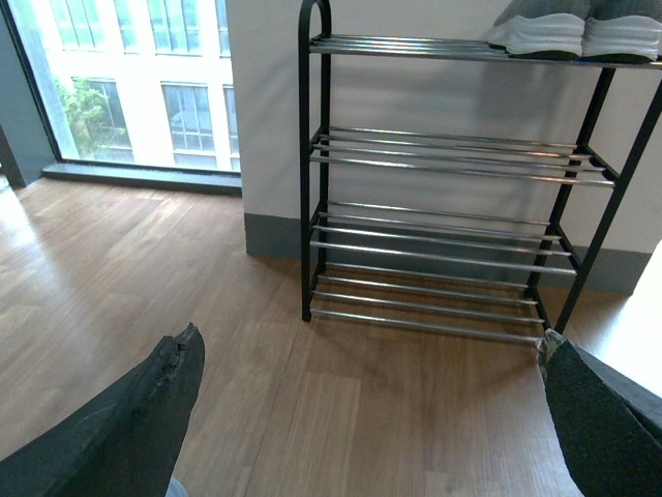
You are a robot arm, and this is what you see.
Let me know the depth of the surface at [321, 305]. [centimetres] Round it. 90 cm
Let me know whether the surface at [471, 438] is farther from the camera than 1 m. no
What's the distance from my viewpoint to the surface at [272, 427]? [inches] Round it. 26 in
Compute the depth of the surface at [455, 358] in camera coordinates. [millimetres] 782 mm
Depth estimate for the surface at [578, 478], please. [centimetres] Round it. 8 cm
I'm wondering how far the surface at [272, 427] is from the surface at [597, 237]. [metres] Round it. 0.59 m
